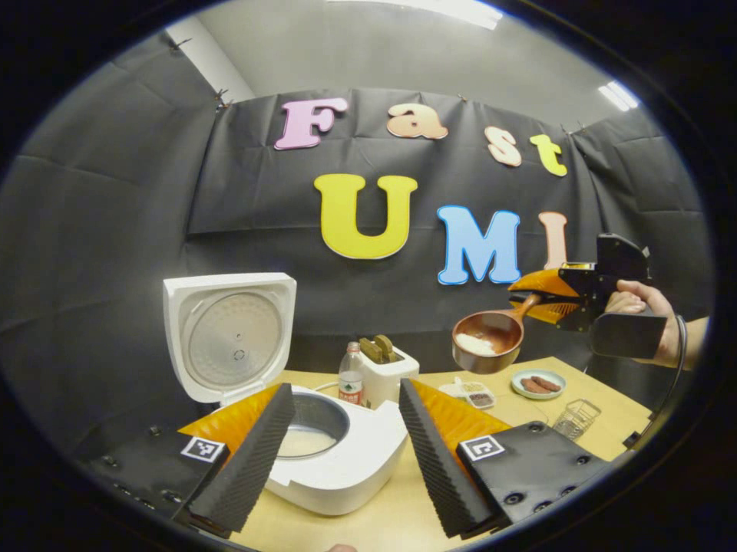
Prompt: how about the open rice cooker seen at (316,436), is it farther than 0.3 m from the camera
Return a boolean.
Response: true

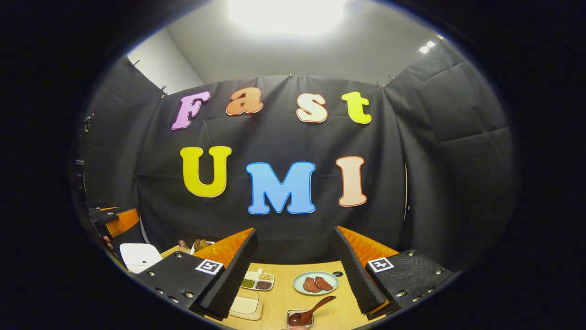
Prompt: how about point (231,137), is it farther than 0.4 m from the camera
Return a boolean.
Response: true

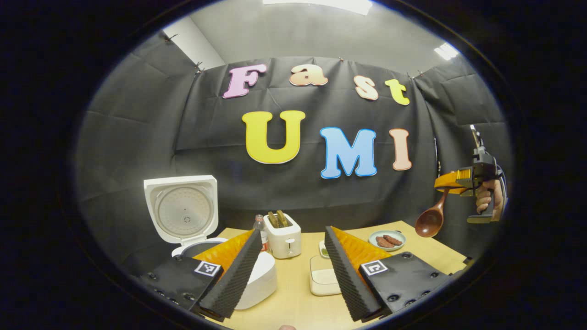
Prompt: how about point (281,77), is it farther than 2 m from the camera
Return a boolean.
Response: false

